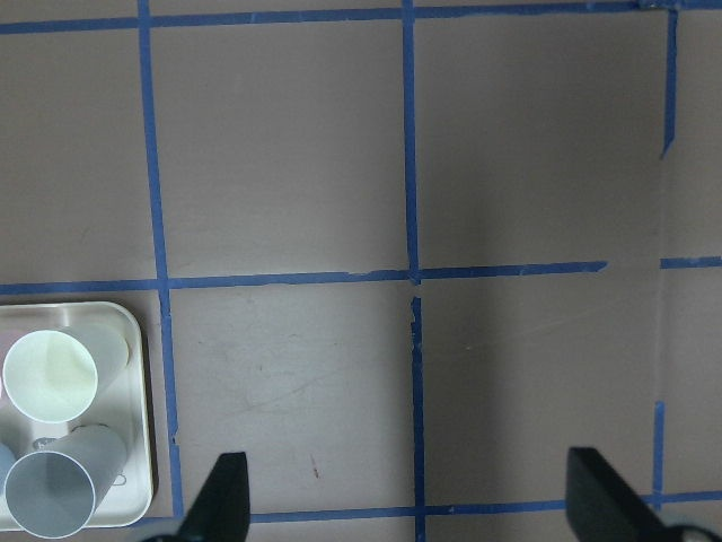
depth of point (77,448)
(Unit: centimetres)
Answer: 45.3
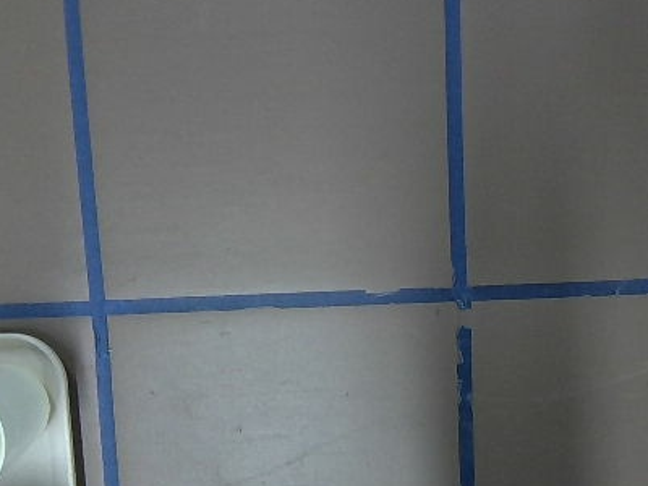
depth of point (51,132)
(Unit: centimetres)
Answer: 50.2
